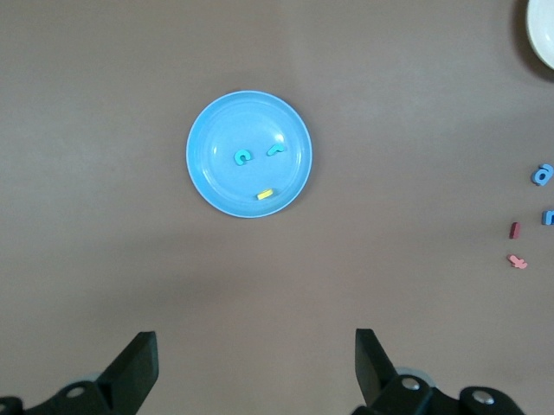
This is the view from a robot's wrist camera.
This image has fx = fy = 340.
can u tell if the blue plate seen at (x=212, y=169) is left or right of gripper
Answer: Left
wrist cam: the blue plate seen at (x=212, y=169) above or below the jaws' center line, how far
Measure in cm. Round it. Write numbers in words.
Answer: Ten centimetres up
How much more forward travel do the fingers need to be level with the blue plate seen at (x=212, y=169), in cm? Round it. Write numbers in words.
Answer: Thirty-nine centimetres
